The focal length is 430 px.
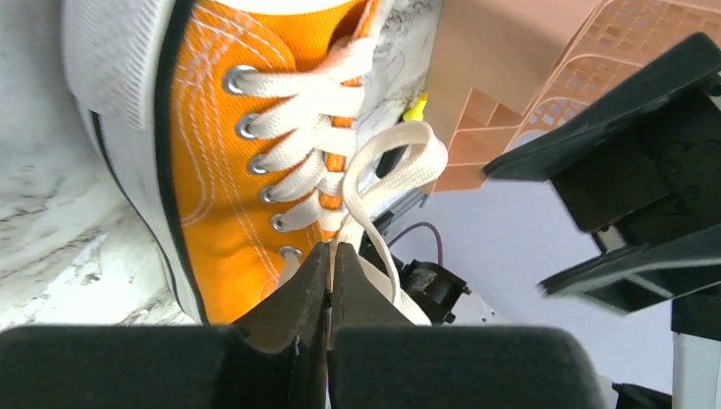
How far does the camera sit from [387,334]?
0.111 ft

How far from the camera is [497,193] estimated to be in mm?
778

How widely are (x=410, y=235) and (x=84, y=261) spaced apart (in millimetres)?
762

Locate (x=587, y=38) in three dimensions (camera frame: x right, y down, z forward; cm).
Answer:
(25.4, -18.5, 47.2)

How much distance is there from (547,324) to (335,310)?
836mm

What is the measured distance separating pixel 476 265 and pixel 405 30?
2.124ft

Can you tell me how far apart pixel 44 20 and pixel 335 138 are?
0.081 metres

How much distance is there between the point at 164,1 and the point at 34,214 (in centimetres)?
8.5

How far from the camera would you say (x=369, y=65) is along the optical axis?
0.129 meters

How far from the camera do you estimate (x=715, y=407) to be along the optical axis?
343 mm

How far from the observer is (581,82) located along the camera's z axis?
549 millimetres

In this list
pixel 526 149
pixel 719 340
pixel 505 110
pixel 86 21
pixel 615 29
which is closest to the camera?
pixel 86 21

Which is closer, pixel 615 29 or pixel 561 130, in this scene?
pixel 561 130

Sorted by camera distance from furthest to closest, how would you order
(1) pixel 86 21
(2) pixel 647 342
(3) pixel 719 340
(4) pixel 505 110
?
(2) pixel 647 342 → (4) pixel 505 110 → (3) pixel 719 340 → (1) pixel 86 21

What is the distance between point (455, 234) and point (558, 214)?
0.192 metres

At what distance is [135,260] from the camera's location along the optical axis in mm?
181

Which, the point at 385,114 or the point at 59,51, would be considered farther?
the point at 385,114

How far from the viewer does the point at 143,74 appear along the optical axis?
92 millimetres

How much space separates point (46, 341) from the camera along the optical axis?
33 millimetres

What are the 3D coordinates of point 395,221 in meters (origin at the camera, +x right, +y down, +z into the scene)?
(0.060, 0.029, 0.732)

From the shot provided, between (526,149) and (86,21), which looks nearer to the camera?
(86,21)

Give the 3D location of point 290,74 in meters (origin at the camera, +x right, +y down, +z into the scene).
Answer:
(-0.018, -0.034, 0.110)

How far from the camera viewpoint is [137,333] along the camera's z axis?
0.033 m
